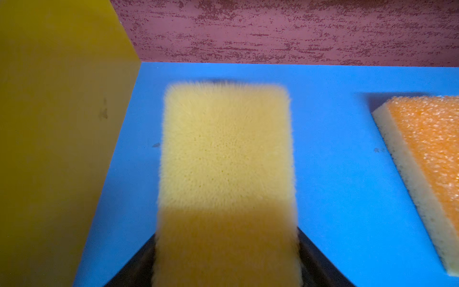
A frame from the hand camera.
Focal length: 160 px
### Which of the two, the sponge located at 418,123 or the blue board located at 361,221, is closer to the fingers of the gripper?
For the sponge located at 418,123 versus the blue board, the item nearer the tool tip is the blue board.

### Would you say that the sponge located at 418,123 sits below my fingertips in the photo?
No.

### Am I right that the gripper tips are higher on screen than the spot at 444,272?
Yes.

